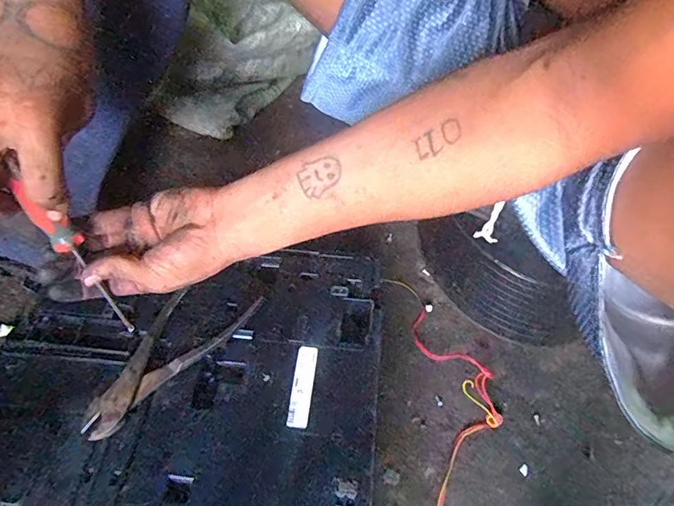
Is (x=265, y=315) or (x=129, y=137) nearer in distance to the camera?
(x=265, y=315)

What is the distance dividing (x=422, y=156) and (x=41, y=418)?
0.357 meters

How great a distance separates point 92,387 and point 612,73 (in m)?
0.412

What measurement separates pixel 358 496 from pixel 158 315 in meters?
0.226

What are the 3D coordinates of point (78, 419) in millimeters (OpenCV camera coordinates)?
(-206, 133, 380)

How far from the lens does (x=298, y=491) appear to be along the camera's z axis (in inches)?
13.79

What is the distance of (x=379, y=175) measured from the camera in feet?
0.981

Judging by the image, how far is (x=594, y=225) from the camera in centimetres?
30.4

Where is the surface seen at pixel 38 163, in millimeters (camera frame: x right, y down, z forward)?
(-166, -50, 263)

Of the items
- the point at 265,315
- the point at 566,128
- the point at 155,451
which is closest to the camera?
the point at 566,128

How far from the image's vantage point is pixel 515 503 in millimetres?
473

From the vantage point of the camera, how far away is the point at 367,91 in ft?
1.410

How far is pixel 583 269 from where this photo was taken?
1.322 ft

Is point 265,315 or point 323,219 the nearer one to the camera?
point 323,219

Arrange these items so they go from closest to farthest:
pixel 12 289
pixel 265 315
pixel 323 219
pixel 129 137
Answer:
pixel 323 219 → pixel 265 315 → pixel 12 289 → pixel 129 137

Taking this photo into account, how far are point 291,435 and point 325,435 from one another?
0.087 ft

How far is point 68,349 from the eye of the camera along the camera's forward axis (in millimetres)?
416

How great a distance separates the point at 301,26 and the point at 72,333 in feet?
1.577

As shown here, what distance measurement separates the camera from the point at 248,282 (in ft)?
1.474

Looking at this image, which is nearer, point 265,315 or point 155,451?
point 155,451

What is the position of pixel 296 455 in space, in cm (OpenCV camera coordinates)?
(-3.1, 15.1, 36.4)

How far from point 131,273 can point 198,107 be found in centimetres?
43.3

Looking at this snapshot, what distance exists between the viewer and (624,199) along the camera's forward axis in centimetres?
27.8
